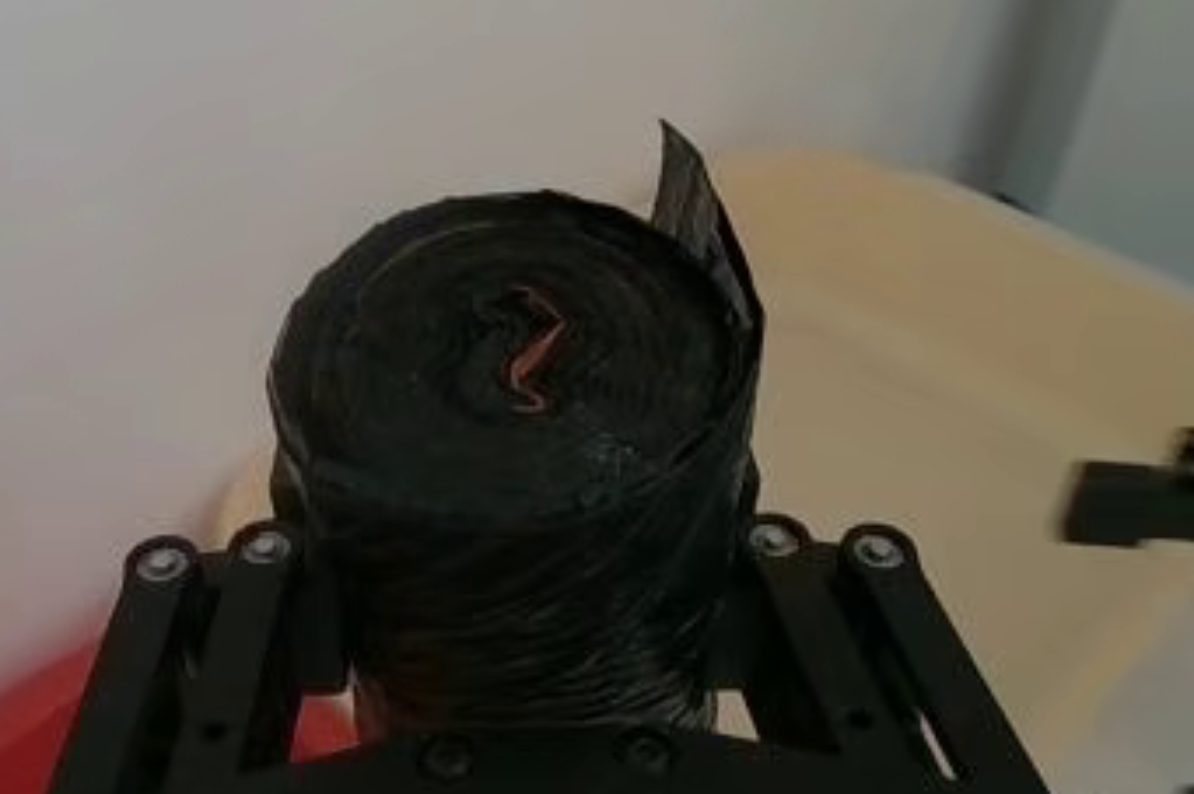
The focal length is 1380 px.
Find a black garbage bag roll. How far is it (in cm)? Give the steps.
Pixel: (516, 376)
Opposite edges: (278, 433), (747, 427)
Span in the image = sqrt((747 - 278)^2 + (433 - 427)^2) = 469 px
True span: about 5.0 cm
Depth = focal length * true span / span in the image = 1380 * 5.0 / 469 = 14.7 cm
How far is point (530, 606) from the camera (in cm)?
14.4
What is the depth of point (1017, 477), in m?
0.645
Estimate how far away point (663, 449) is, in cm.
14.4
